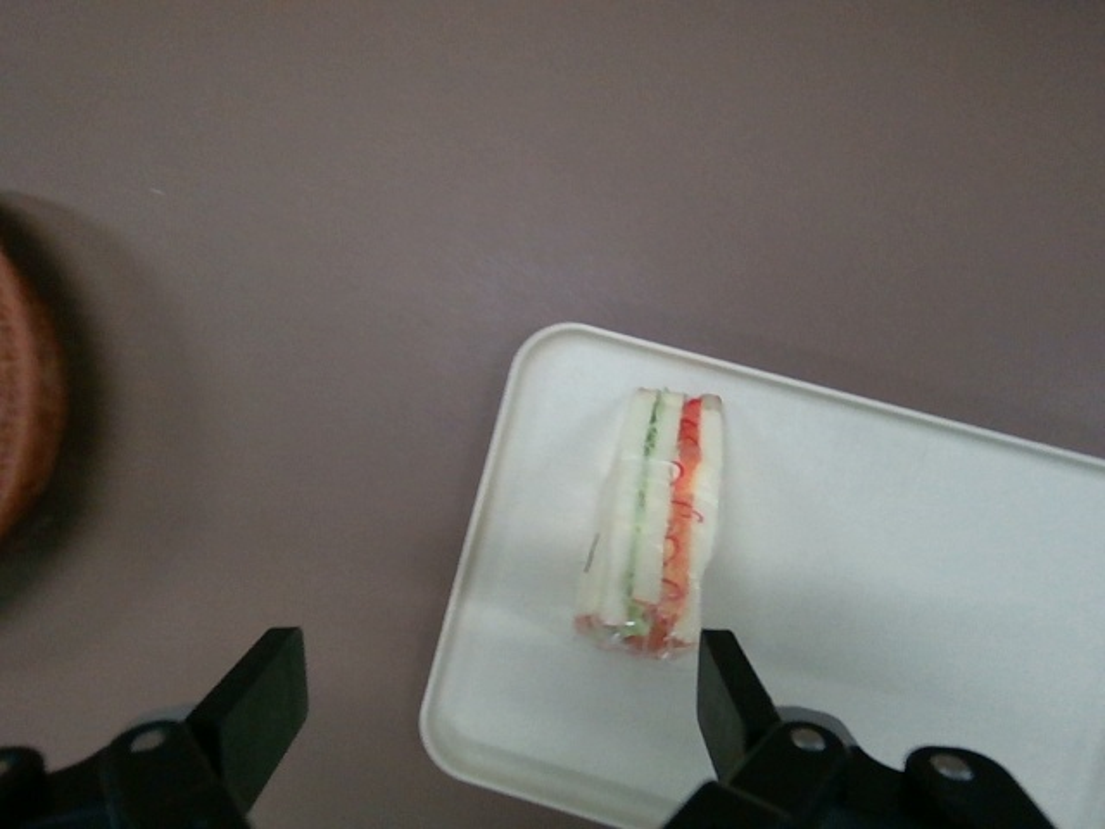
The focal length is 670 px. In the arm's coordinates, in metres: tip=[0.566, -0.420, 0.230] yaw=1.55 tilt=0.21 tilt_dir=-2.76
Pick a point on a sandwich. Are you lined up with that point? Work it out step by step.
Sandwich: pixel (655, 527)
Where the gripper would land: (565, 524)
Error right in the image: about 0.046 m
Error up in the image: about 0.008 m
Image right, in the arm's axes = (cos(yaw), sin(yaw)) = (cos(1.55), sin(1.55)) = (0.021, 1.000)
Image up, in the arm's axes = (-sin(yaw), cos(yaw)) = (-1.000, 0.021)
Move = error right * image right + error up * image up = 0.046 * (0.021, 1.000) + 0.008 * (-1.000, 0.021) = (-0.007, 0.046) m
Goal = tip + move = (0.566, -0.420) + (-0.007, 0.046) = (0.559, -0.374) m
Distance to move = sqrt((-0.007)^2 + 0.046^2) = 0.047 m
Lined up (within 0.02 m)? 0.047 >= 0.02, so no
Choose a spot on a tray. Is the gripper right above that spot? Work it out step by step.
Tray: pixel (898, 553)
Where the gripper would land: (565, 524)
Error right in the image: about 0.184 m
Error up in the image: about -0.016 m
Image right, in the arm's axes = (cos(yaw), sin(yaw)) = (cos(1.55), sin(1.55)) = (0.021, 1.000)
Image up, in the arm's axes = (-sin(yaw), cos(yaw)) = (-1.000, 0.021)
Move = error right * image right + error up * image up = 0.184 * (0.021, 1.000) + (-0.016) * (-1.000, 0.021) = (0.020, 0.184) m
Goal = tip + move = (0.566, -0.420) + (0.020, 0.184) = (0.586, -0.236) m
Distance to move = sqrt(0.020^2 + 0.184^2) = 0.185 m
Lined up (within 0.02 m)? 0.185 >= 0.02, so no
